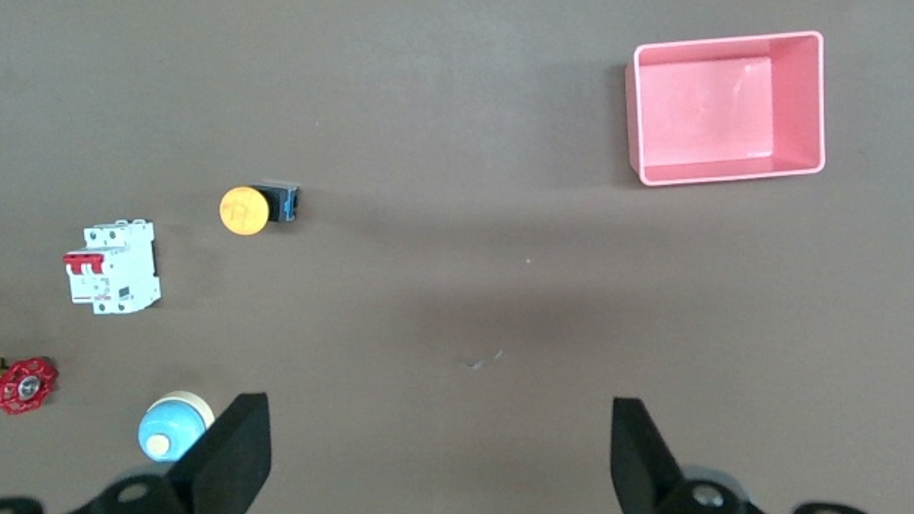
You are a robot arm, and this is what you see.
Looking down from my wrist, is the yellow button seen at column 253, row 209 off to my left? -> yes
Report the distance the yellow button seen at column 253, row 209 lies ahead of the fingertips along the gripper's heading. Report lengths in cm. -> 30.2
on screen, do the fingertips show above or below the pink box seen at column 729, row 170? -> below
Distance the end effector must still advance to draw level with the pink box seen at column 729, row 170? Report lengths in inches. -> 13.0
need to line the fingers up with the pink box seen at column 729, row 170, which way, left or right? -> right
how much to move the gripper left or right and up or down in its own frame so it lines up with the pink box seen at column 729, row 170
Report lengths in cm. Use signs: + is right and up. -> (22.1, 4.7)
